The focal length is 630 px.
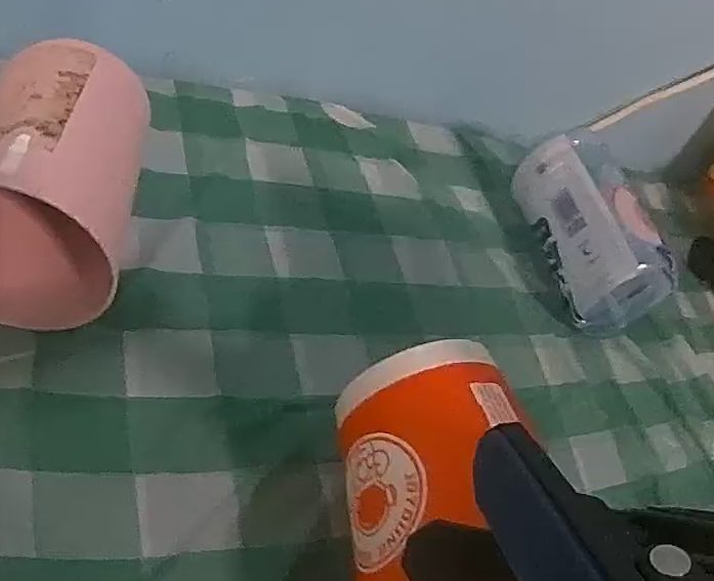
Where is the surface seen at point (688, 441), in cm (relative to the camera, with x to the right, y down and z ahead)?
(20.4, 9.1, 33.4)

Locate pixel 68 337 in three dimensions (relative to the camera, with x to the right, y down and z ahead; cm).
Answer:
(-10.3, 1.8, 20.9)

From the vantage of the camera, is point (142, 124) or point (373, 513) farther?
point (142, 124)

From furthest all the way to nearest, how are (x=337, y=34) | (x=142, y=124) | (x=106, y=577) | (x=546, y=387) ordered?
(x=337, y=34)
(x=546, y=387)
(x=142, y=124)
(x=106, y=577)

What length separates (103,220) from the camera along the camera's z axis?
0.178m

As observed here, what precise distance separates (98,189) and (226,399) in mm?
91

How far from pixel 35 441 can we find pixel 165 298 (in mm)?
79

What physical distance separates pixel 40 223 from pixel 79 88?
0.175 ft

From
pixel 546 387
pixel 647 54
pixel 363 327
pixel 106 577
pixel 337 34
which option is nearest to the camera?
pixel 106 577

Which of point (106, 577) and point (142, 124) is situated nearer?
point (106, 577)

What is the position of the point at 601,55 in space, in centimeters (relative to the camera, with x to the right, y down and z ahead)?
(18.0, -15.7, 39.9)

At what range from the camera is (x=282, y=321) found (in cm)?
25.8

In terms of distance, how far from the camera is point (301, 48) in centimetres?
33.7

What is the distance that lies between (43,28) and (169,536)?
0.257 m

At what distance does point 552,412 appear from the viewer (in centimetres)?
29.8

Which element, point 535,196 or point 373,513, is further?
point 535,196

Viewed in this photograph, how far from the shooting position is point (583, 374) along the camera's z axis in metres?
0.325

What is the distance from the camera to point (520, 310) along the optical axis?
13.01 inches

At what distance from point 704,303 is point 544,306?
0.622 feet

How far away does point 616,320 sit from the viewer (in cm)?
34.2

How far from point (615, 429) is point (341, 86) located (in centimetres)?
25.2

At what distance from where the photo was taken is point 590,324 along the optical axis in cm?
33.3

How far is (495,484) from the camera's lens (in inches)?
4.19
